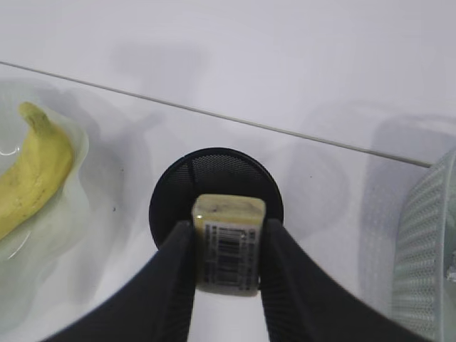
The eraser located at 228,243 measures 1.9 cm across.
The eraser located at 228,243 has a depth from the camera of 10.7 cm.
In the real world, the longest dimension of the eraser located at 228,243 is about 3.2 cm.
